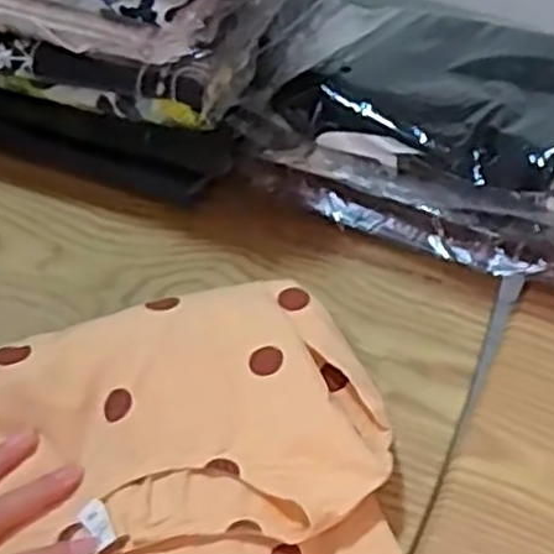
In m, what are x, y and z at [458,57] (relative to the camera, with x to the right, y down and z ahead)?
(0.127, -0.154, 0.589)

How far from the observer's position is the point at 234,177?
60.8 centimetres

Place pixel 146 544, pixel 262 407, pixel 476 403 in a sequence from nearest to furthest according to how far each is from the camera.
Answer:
1. pixel 146 544
2. pixel 262 407
3. pixel 476 403

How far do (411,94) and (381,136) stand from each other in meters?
0.04

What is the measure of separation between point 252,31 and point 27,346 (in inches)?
9.40

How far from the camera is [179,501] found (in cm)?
43.1

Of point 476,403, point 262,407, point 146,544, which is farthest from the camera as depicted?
point 476,403

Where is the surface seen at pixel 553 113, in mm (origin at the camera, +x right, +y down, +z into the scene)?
(175, -104, 526)

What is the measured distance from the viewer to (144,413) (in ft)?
1.50

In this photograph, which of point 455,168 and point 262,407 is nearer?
point 262,407

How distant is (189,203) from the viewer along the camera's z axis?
0.61 m

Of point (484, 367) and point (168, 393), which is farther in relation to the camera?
point (484, 367)

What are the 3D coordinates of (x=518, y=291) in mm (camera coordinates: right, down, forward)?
(169, 10, 577)

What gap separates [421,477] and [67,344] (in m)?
0.21

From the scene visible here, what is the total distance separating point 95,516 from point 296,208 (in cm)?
26.1

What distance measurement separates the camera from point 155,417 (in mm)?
455

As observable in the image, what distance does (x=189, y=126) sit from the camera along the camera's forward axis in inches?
22.08

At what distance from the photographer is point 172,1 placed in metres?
0.50

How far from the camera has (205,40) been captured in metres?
0.52

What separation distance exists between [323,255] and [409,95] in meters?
0.13

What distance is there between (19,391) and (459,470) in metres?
0.25

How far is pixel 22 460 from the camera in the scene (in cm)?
46.1

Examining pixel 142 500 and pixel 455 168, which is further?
pixel 455 168
